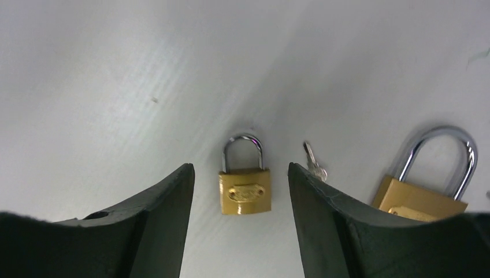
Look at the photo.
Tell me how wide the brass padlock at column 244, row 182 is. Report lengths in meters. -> about 0.036m
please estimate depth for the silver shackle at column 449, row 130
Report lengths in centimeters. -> about 18.6cm
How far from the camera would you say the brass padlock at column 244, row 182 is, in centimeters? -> about 17.8cm
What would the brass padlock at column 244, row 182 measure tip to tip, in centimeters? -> about 5.8cm
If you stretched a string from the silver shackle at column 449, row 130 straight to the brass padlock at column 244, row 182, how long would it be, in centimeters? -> about 15.9cm
